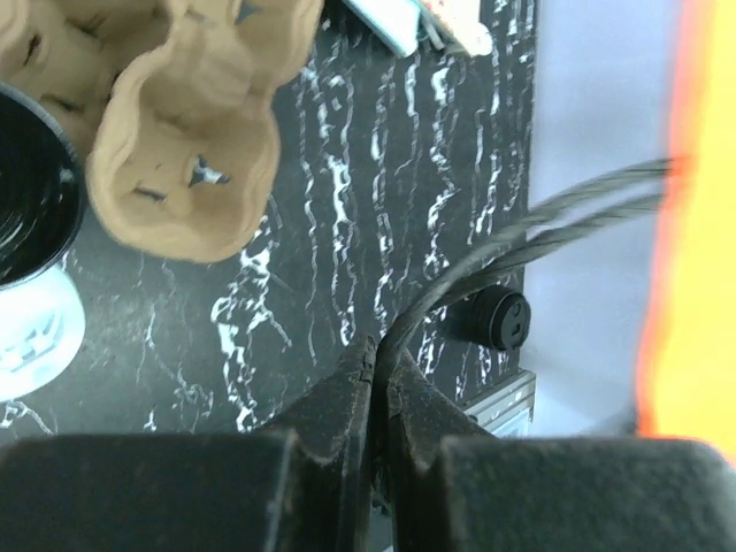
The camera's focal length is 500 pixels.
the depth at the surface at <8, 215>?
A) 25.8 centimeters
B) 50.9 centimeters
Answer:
A) 25.8 centimeters
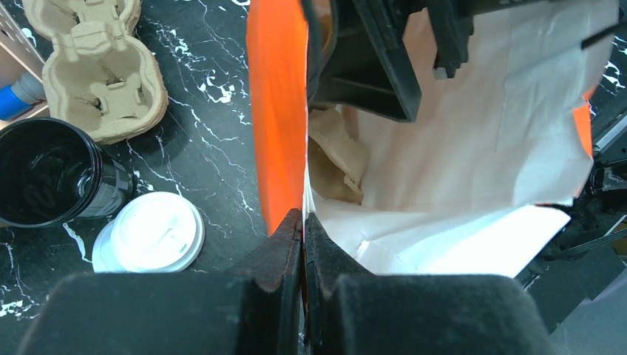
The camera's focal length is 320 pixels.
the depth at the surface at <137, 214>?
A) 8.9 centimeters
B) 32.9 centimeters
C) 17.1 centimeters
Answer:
B) 32.9 centimeters
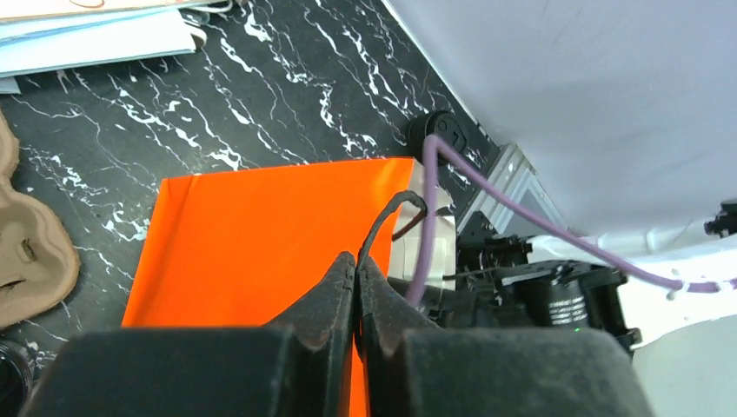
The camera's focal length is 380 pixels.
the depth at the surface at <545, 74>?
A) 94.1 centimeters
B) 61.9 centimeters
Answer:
B) 61.9 centimeters
